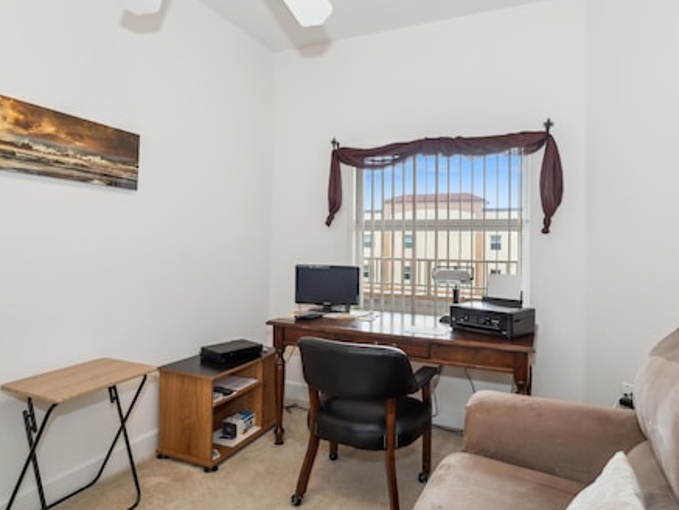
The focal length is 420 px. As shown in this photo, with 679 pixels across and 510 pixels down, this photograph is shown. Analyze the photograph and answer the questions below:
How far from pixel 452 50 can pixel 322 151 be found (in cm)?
126

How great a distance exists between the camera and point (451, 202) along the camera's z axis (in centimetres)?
306

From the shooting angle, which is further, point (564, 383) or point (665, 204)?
point (564, 383)

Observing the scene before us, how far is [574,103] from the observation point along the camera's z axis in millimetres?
2670

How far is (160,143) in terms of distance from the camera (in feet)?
8.78

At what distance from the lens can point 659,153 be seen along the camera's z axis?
218 cm

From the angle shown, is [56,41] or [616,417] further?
[56,41]

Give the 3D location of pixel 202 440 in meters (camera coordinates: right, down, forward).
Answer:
(-0.77, 1.05, 2.46)

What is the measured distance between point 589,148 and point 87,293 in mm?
3073

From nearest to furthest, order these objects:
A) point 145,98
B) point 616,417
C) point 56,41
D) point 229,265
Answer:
point 616,417, point 56,41, point 145,98, point 229,265

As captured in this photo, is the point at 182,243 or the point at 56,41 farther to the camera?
the point at 182,243

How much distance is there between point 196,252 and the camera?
9.76ft

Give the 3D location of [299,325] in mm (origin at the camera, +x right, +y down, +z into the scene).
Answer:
(-259, 456, 2779)

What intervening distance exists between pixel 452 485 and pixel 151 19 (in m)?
2.92

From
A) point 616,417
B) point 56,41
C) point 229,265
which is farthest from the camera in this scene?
point 229,265

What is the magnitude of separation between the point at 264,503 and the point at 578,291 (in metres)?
2.22

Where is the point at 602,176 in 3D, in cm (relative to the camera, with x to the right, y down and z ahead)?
(162, -49, 253)

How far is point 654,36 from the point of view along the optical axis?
218 centimetres

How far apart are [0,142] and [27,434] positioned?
1.33 m

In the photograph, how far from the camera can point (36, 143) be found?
2.01m

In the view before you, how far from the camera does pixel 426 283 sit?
3170mm

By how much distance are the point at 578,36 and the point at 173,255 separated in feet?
9.89

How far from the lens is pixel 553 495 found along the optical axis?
4.47 ft
